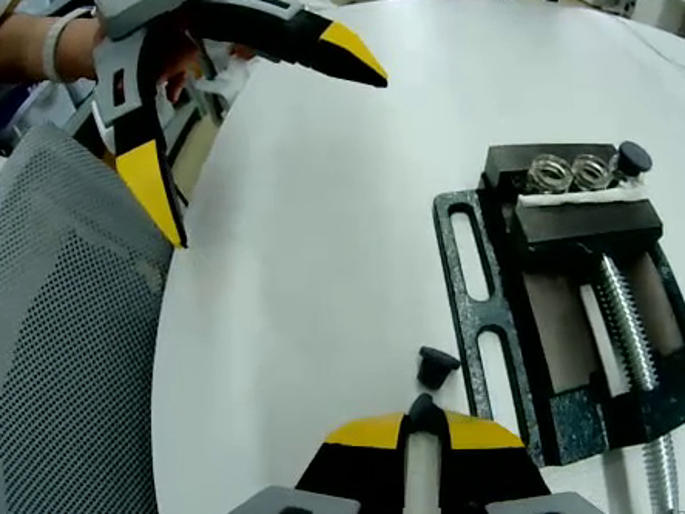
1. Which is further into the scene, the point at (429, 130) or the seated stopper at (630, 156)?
Looking at the point at (429, 130) and the seated stopper at (630, 156), the one further back is the point at (429, 130).
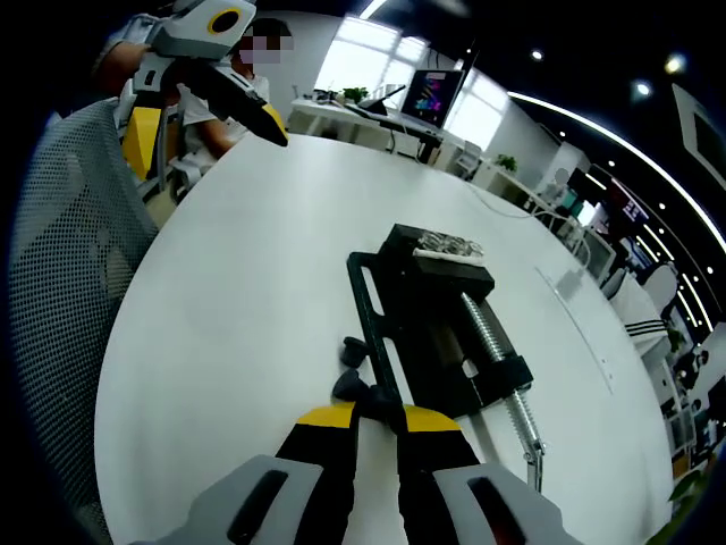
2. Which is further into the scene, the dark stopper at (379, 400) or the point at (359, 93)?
Looking at the dark stopper at (379, 400) and the point at (359, 93), the one further back is the point at (359, 93).
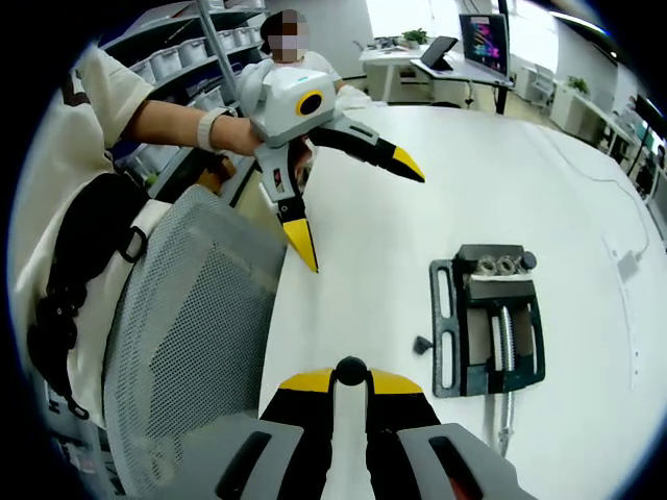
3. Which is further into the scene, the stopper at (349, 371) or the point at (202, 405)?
Looking at the stopper at (349, 371) and the point at (202, 405), the one further back is the point at (202, 405).
